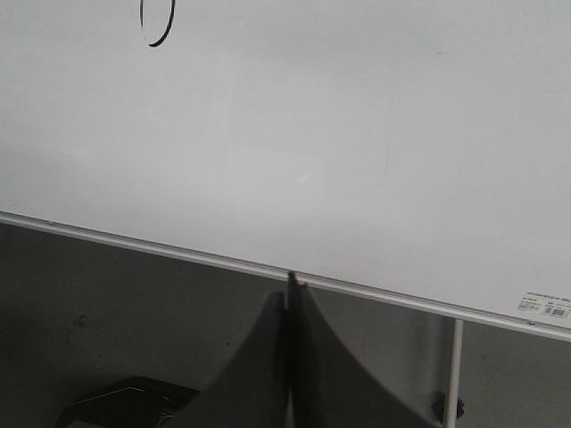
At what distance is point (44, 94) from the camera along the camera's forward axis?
402 millimetres

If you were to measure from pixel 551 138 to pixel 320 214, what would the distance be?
19.4 cm

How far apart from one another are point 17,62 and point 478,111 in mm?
386

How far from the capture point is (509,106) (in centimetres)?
32.1

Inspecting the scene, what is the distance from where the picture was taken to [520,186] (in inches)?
13.96

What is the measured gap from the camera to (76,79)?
38.5 cm

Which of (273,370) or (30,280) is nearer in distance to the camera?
(273,370)

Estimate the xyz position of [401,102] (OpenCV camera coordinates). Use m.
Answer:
(0.091, -0.077, 0.336)

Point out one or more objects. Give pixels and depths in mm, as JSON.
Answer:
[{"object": "white stand leg", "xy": [455, 375], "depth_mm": 909}]

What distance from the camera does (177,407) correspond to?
2.988 feet

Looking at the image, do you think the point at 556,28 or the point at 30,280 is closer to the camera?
the point at 556,28

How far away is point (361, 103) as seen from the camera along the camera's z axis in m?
0.34

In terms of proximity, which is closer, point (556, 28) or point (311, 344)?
point (311, 344)

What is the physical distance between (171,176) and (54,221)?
0.17 metres

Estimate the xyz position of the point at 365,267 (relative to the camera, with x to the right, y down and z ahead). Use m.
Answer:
(0.083, 0.064, 0.442)

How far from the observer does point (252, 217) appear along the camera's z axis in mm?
435

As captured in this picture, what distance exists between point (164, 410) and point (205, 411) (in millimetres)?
946

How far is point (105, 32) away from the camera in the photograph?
353 millimetres
